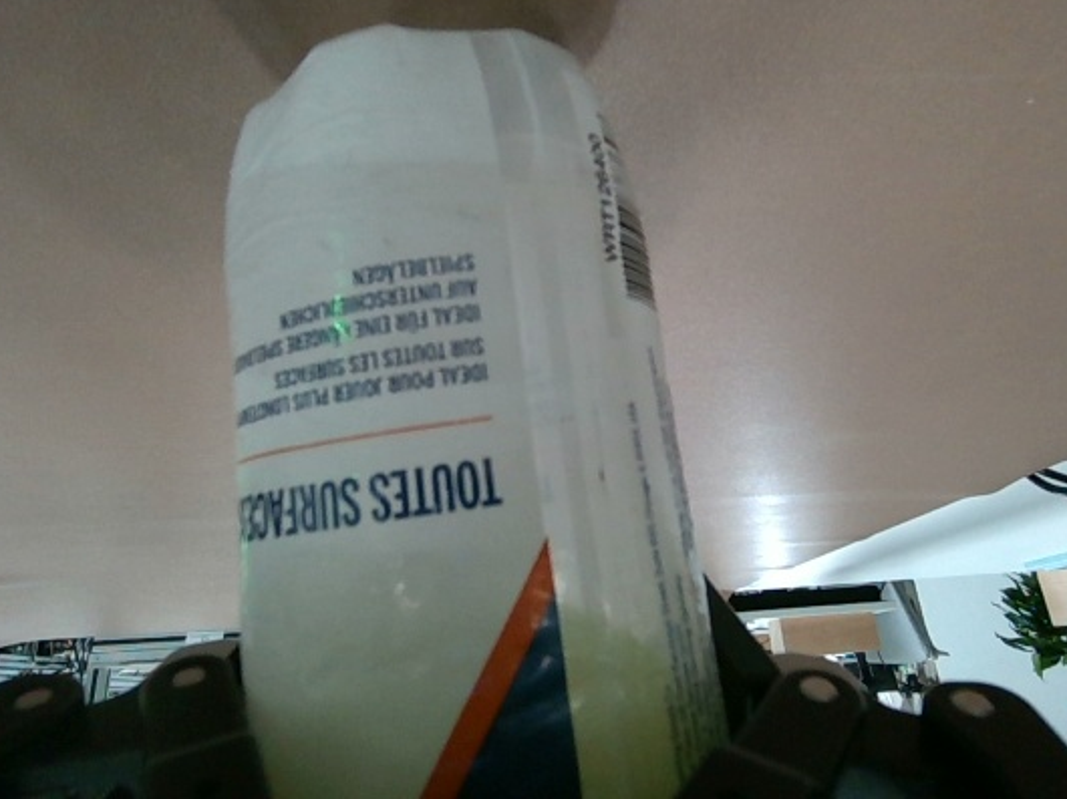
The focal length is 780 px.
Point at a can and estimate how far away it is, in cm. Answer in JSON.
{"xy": [443, 435], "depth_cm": 10.2}
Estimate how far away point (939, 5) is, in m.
0.15
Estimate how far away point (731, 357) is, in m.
0.32
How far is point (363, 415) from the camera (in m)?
0.10
